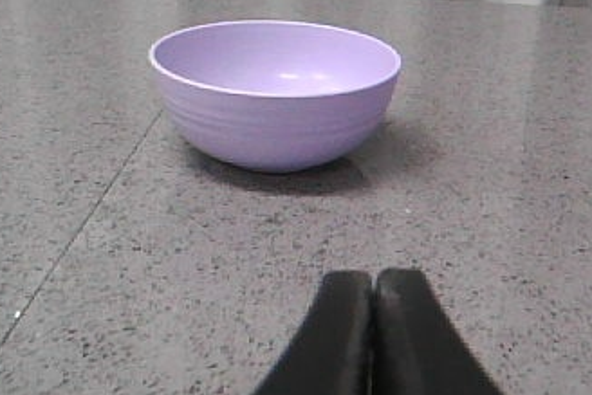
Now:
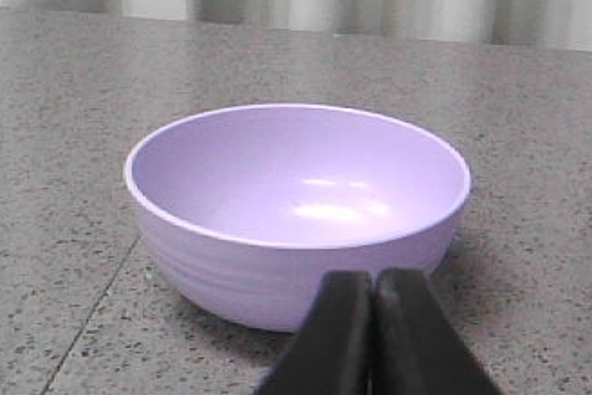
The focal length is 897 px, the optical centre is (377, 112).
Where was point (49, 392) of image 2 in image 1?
[102, 203]
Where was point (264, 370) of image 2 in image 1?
[253, 193]
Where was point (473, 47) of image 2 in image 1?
[423, 1]
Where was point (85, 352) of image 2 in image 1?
[124, 183]
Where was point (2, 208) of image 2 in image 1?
[47, 104]
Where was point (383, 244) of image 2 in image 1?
[335, 94]
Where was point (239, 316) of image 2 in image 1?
[234, 153]
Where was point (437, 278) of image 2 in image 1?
[380, 145]
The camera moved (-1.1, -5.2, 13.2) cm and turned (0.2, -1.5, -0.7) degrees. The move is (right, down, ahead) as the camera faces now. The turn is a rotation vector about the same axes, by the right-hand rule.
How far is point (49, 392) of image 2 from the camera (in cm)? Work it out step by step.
Same point in image 1: (102, 203)
Lens distortion: small
With the camera's turn undone = (102, 203) rotated by (-0.2, 1.5, 0.7) degrees = (126, 202)
Disparity in y = 202 − 392 = -190 px
Pixels from centre = 202 − 112 = 90 px
Depth = (focal length × move down − pixels from centre × move ahead) / disparity = (897 × (-5.2) − 90 × 13.2) / (-190) = (-4664.4 − 1188) / (-190) = -5852.4 / (-190) = 30.8 cm
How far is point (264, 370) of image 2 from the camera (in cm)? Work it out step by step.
Same point in image 1: (253, 193)
Lens distortion: small
With the camera's turn undone = (253, 193) rotated by (-0.2, 1.5, 0.7) degrees = (276, 195)
Disparity in y = 195 − 370 = -175 px
Pixels from centre = 195 − 112 = 83 px
Depth = (focal length × move down − pixels from centre × move ahead) / disparity = (897 × (-5.2) − 83 × 13.2) / (-175) = (-4664.4 − 1095.6) / (-175) = -5760 / (-175) = 32.9 cm
